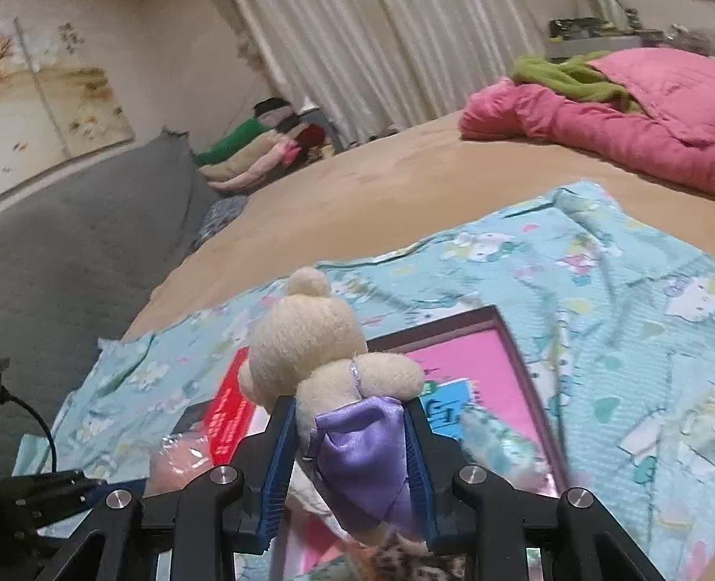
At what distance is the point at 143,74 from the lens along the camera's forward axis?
185.6 centimetres

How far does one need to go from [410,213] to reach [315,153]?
4.830 ft

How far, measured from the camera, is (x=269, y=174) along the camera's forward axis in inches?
74.73

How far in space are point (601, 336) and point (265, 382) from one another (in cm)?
32.4

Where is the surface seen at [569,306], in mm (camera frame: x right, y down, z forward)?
(225, 14, 334)

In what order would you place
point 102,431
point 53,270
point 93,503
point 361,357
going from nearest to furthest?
1. point 361,357
2. point 93,503
3. point 102,431
4. point 53,270

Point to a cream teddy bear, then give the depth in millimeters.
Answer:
(313,334), 117 millimeters

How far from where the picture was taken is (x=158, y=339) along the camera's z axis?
0.749 meters

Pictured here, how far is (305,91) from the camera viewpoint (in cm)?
247.2

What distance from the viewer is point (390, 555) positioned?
0.556 feet

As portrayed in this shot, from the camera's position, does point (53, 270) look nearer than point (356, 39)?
Yes

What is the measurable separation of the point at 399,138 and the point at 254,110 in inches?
61.76

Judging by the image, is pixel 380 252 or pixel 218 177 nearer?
pixel 380 252

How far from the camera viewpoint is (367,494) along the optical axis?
92mm

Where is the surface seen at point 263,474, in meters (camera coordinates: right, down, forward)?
(-0.022, 0.042, 0.073)

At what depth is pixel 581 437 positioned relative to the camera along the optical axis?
0.739 feet

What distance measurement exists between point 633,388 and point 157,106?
2732mm

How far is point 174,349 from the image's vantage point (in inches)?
26.77
